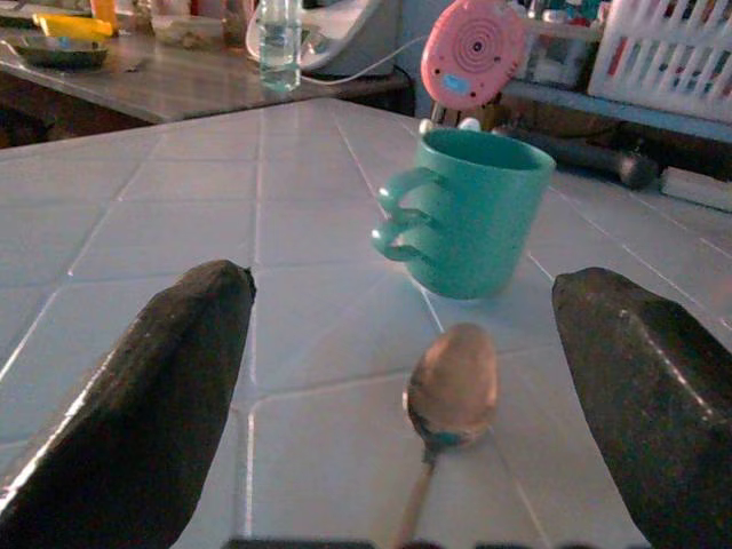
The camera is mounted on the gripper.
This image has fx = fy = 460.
[request] which one closer to camera, the mug at column 469, row 212 or the spoon at column 448, row 407?
[reply] The spoon, I think.
[request] need distance the mug at column 469, row 212 to the spoon at column 448, row 407
Answer in centimetres. A rough figure will do.
[reply] 10 cm
[request] Looking at this photo, what's the depth of point column 29, row 375 in centimetres? A rough figure will do.
[reply] Looks like 19 cm.
